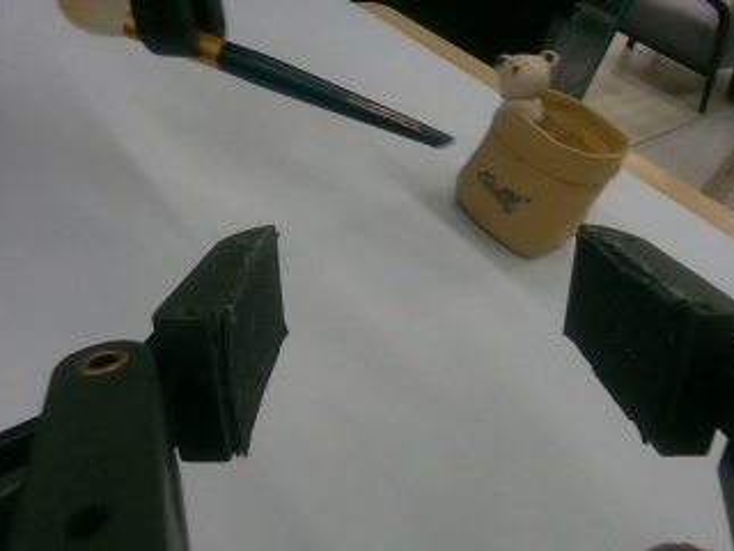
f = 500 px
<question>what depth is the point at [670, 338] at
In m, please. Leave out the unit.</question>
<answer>0.075</answer>
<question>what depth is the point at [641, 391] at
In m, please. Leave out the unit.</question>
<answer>0.083</answer>
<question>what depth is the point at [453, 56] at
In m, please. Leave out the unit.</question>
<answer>0.589</answer>
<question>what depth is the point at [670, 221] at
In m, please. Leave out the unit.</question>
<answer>0.376</answer>
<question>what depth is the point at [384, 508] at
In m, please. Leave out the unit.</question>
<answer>0.183</answer>
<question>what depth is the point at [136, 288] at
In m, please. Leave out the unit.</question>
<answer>0.233</answer>
